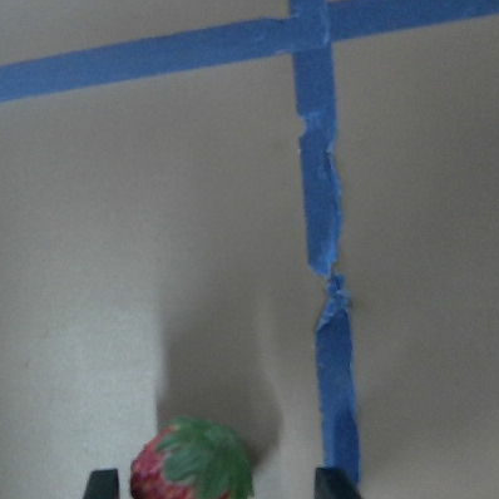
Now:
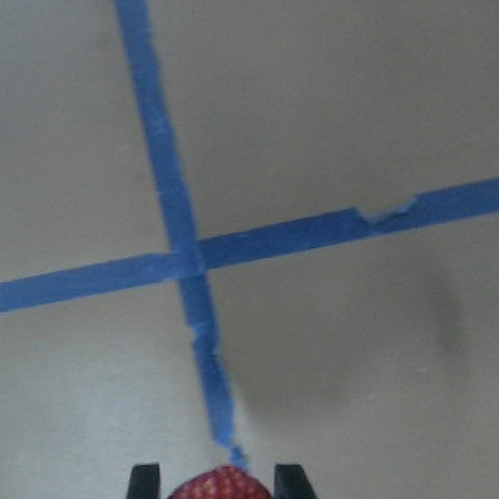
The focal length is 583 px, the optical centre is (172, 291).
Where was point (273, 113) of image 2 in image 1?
out of view
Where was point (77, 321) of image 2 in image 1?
[158, 104]
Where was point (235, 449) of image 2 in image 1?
[334, 278]
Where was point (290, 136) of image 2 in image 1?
out of view
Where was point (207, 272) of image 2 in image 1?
[333, 45]
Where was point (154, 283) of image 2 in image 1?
[262, 58]
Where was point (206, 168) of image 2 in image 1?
out of view
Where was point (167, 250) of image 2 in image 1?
[285, 13]
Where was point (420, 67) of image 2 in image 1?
out of view
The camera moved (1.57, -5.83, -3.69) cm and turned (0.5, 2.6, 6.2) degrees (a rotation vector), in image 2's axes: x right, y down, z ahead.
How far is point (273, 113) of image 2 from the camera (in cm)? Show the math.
Same point in image 1: out of view, so can't triangulate
Estimated depth ≈ 17.6 cm
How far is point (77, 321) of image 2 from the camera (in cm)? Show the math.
Same point in image 1: (158, 104)
Lens distortion: small
Without the rotation = (158, 104) rotated by (-0.5, -2.6, -6.2) degrees = (112, 113)
Disparity in y = 113 - 321 = -208 px
Pixels from centre = 113 - 291 = -178 px
Depth = (focal length · move down - pixels from centre · move ahead) / disparity = (583 · (-5.83) - (-178) · (-3.69)) / (-208) = (-3398.89 - 656.82) / (-208) = -4055.71 / (-208) = 19.5 cm
